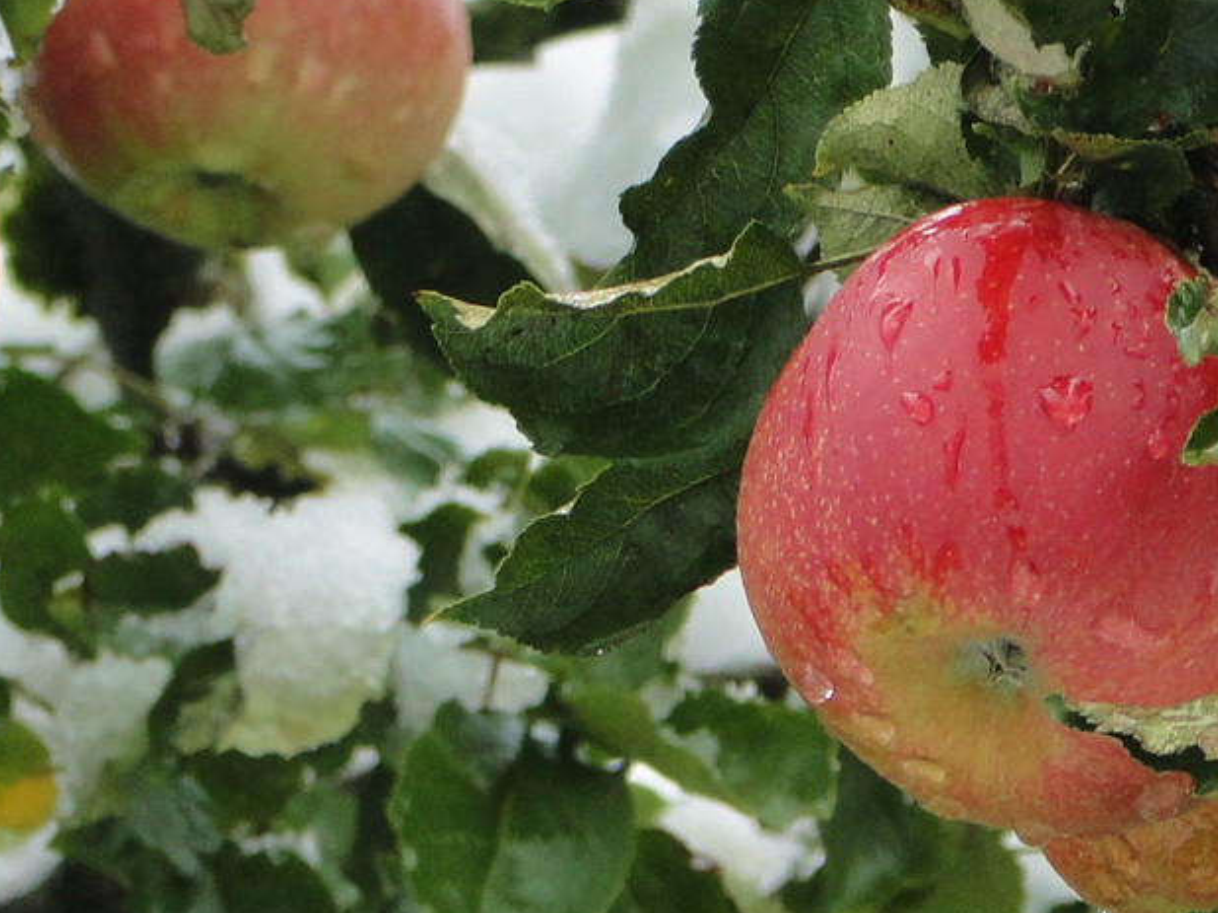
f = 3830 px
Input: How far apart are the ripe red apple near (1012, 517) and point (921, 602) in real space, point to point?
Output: 0.015 m.
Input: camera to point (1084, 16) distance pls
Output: 0.441 m.
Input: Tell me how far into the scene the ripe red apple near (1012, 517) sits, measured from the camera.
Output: 0.444 m.
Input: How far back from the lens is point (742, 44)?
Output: 0.495 m.
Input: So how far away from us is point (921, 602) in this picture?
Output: 0.449 m.
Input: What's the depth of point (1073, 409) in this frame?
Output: 0.443 m.
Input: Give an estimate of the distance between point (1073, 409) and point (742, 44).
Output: 0.077 m.
